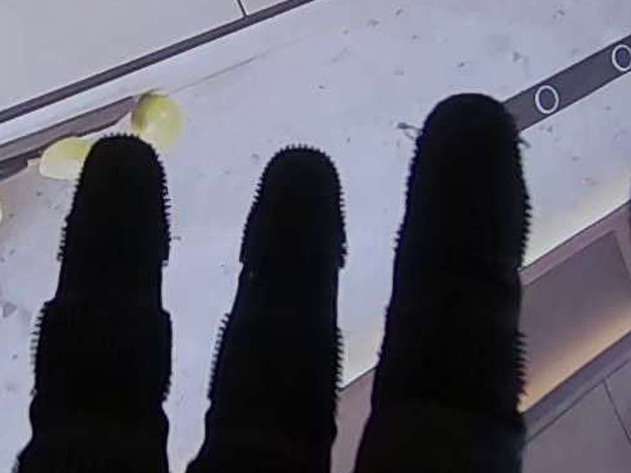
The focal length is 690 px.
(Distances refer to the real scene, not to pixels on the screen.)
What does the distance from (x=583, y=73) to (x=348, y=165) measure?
1.052ft

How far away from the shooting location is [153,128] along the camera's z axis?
1.735 ft

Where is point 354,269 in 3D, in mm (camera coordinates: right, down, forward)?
(33, 28, 636)

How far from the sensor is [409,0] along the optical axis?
655 mm

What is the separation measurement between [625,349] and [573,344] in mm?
73

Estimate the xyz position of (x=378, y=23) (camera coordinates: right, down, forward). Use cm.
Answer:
(5.8, -20.2, 64.0)

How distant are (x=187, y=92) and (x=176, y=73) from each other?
0.020 meters

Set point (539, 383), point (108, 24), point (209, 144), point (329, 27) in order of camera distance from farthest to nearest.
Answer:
1. point (539, 383)
2. point (329, 27)
3. point (209, 144)
4. point (108, 24)

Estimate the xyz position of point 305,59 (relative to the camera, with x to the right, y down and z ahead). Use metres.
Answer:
(-0.010, -0.158, 0.601)

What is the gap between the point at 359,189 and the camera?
0.635m

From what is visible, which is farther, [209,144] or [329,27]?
[329,27]

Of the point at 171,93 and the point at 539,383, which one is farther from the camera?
the point at 539,383

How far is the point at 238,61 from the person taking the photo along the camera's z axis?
56.1 cm

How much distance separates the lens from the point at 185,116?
0.548 meters

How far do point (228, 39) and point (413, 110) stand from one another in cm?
20.3

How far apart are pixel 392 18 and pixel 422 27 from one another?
0.119 feet

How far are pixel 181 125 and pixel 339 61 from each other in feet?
0.543

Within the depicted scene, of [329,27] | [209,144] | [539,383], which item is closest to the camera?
[209,144]

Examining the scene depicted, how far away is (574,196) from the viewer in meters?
0.765

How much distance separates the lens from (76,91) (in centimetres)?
49.3

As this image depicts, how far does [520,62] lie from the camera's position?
0.728m

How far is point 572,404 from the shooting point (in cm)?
76.8
